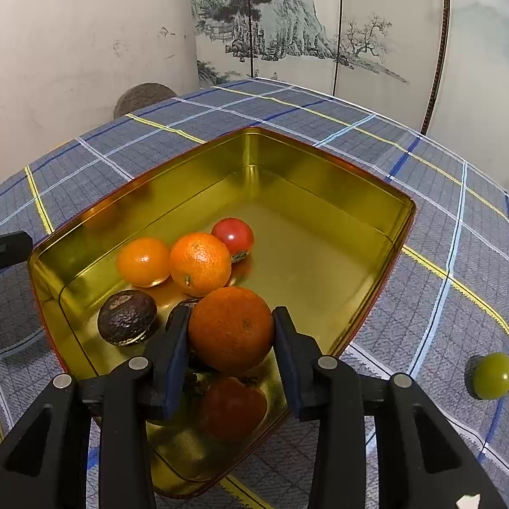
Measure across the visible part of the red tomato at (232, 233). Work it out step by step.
Actual span ≈ 3.1 cm
Edge pixels: (222, 219), (248, 254)
Apparent span = √((248 − 222)² + (254 − 219)²) = 44 px
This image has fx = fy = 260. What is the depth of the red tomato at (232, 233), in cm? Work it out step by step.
Distance = focal length × actual span ÷ apparent span = 260 × 3.1 ÷ 44 = 18.3 cm
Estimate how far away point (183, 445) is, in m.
0.110
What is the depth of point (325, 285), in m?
0.176
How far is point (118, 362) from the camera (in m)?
0.144
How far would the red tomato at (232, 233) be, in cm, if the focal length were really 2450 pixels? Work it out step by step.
Distance = focal length × actual span ÷ apparent span = 2450 × 3.1 ÷ 44 = 172.6 cm
